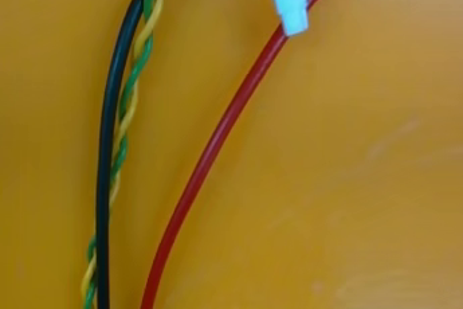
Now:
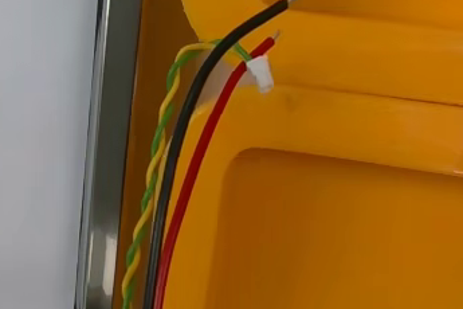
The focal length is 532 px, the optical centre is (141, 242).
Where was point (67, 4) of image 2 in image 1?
out of view
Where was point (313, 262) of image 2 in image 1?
out of view
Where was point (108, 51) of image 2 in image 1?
out of view
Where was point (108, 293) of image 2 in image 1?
out of view
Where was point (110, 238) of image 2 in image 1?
out of view
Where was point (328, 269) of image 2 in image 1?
out of view
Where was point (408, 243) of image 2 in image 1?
out of view
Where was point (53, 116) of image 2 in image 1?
out of view
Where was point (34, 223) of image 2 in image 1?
out of view
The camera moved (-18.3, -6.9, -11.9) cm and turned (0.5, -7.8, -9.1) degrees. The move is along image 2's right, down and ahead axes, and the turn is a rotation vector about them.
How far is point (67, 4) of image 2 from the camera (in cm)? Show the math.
Match in image 1: out of view, so can't triangulate
Depth by eye: about 18.4 cm
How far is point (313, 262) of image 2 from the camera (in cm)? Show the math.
Match in image 1: out of view, so can't triangulate
Depth by eye: about 20.3 cm
